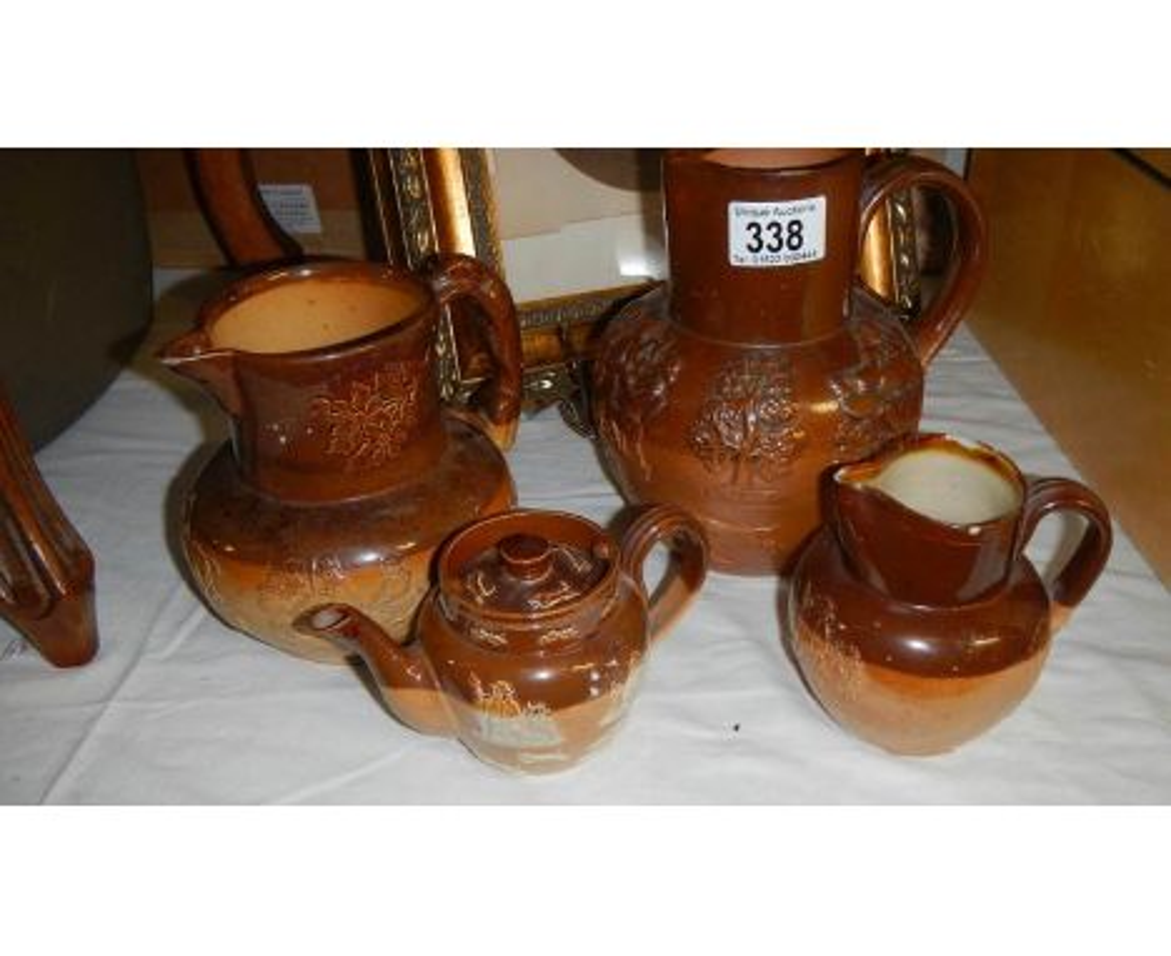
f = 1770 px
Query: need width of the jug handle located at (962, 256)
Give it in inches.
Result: 2.3in
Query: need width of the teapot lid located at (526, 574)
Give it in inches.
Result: 2.8in
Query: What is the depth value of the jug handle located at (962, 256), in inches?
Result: 32.8in
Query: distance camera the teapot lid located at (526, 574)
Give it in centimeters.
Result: 70.6cm
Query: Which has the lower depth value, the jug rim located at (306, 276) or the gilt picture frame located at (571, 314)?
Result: The jug rim
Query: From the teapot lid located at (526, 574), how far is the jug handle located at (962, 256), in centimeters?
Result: 27.7cm
